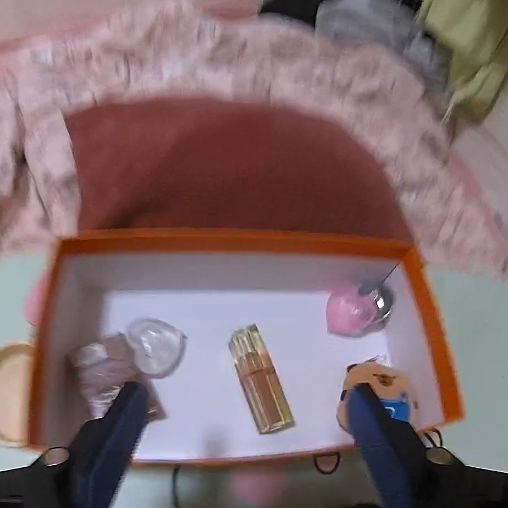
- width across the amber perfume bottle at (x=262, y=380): 2.6 centimeters
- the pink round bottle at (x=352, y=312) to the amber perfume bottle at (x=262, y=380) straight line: 8.5 centimeters
